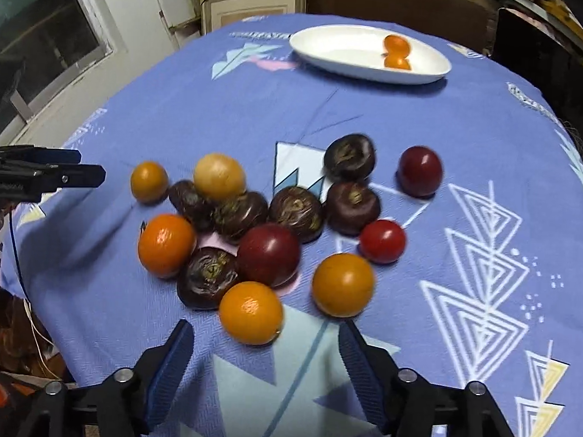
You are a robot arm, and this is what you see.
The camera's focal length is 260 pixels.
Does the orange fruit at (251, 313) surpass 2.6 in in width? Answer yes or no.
no

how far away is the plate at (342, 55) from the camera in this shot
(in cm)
31.0 cm, roughly.

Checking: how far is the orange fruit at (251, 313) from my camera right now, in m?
About 0.134 m from the camera.

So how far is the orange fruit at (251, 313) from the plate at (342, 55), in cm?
approx 41.1 cm

